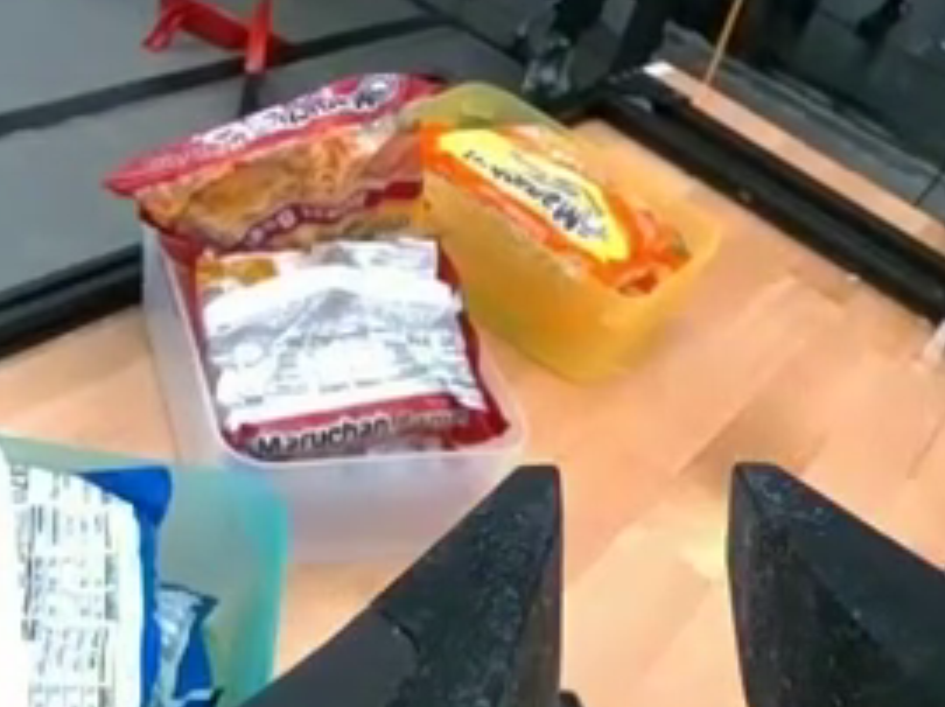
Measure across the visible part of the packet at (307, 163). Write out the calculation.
True size ≈ 12.3 cm
Edge pixels: (114, 190), (416, 149)
Size in pixels = √((416 - 114)² + (190 - 149)²) = 305 px
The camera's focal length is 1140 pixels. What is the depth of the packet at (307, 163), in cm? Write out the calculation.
Depth = focal length × true size / size in pixels = 1140 × 12.3 / 305 = 46.0 cm
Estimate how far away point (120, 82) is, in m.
2.243
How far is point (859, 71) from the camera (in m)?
3.618
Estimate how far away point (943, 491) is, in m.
0.637
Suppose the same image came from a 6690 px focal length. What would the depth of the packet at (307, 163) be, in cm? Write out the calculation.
Depth = focal length × true size / size in pixels = 6690 × 12.3 / 305 = 269.8 cm
